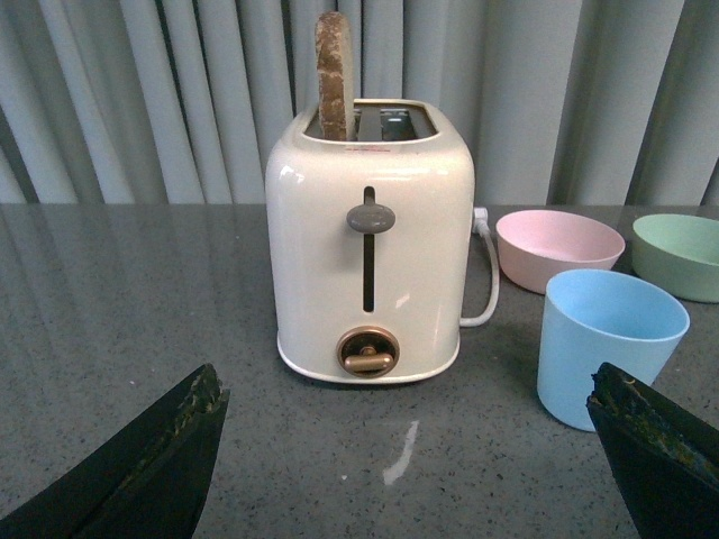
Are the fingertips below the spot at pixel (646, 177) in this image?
Yes.
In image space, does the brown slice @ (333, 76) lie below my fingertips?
No.
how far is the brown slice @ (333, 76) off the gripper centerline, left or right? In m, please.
That's 0.025 m left.
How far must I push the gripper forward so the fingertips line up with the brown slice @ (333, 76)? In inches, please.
Approximately 9.2 in.
